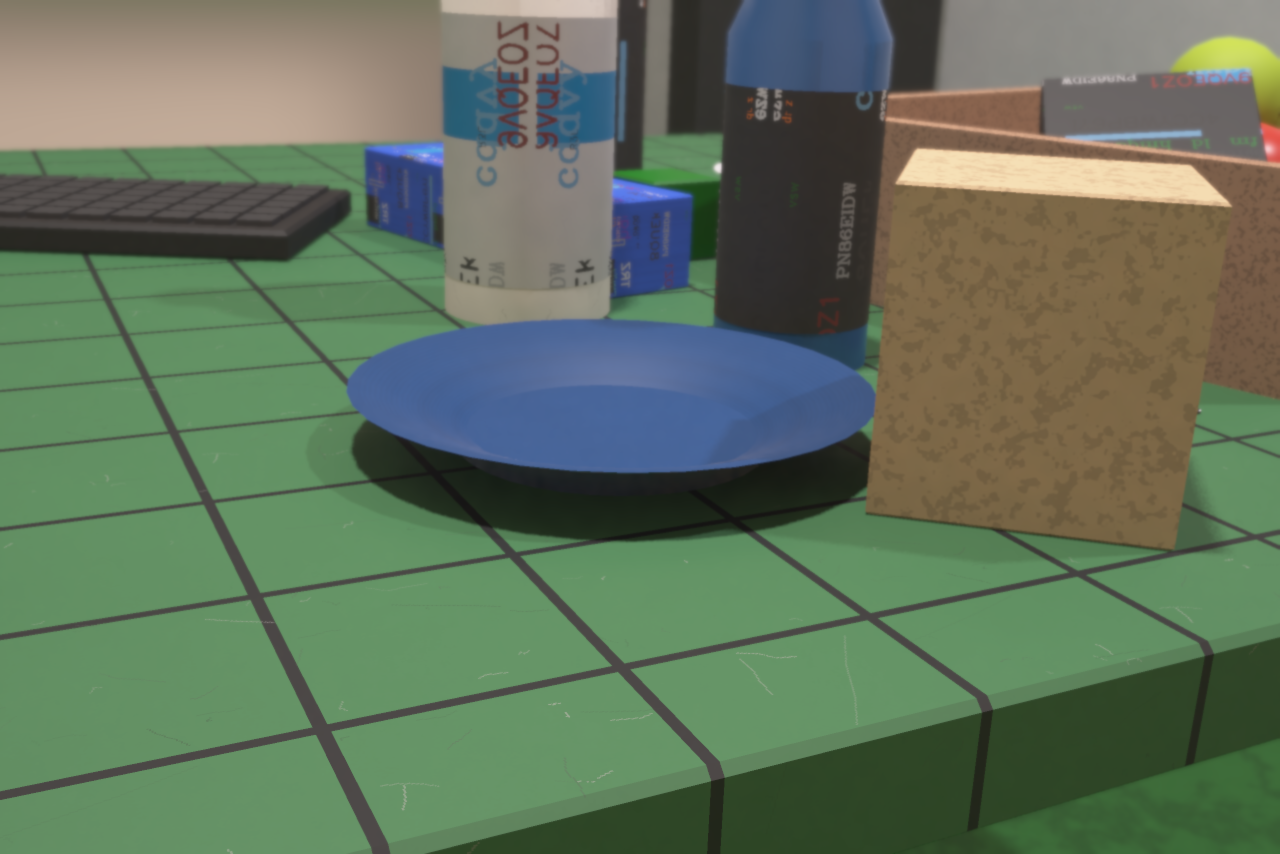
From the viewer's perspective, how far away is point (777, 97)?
17.06 inches

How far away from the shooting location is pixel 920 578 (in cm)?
30.7

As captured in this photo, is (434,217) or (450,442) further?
(434,217)

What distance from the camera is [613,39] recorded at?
502mm

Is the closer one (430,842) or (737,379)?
(430,842)

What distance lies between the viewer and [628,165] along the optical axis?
2.341 ft

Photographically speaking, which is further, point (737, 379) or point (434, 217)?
point (434, 217)

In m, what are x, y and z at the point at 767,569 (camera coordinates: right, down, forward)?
(0.029, 0.032, 0.309)

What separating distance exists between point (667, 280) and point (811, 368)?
175 millimetres

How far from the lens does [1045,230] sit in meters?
0.311

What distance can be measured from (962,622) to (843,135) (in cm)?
20.2

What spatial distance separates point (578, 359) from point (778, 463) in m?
0.089

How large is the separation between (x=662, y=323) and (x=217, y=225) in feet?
0.857

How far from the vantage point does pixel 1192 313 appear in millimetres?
309

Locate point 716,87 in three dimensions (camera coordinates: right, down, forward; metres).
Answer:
(0.196, -0.870, 3.485)

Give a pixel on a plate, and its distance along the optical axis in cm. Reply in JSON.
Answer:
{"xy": [611, 402], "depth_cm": 41.2}

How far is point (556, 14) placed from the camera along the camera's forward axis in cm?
47.8

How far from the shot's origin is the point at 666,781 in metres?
0.227
